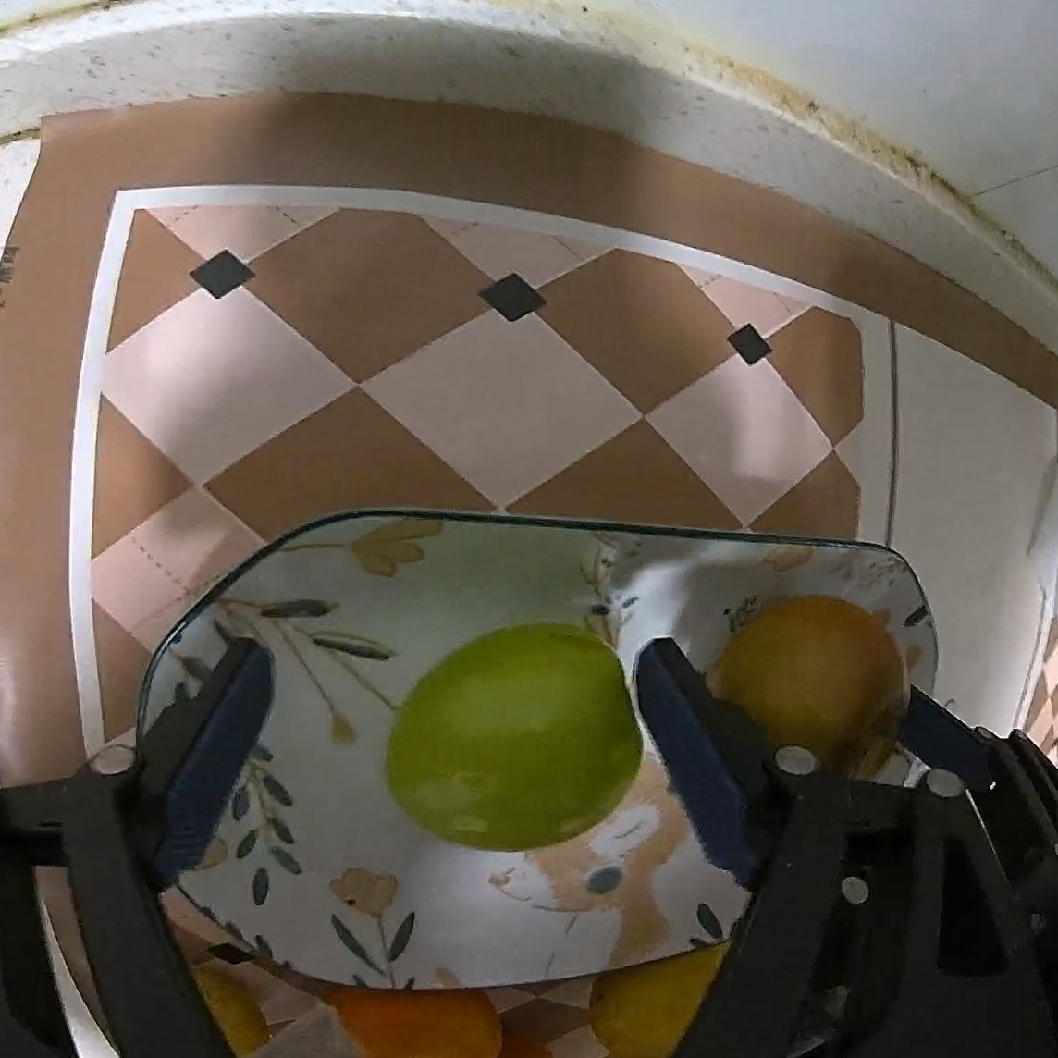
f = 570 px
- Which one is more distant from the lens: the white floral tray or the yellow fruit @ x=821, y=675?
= white floral tray
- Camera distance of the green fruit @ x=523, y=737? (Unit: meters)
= 0.101
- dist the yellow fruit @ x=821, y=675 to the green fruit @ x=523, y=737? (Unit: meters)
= 0.078
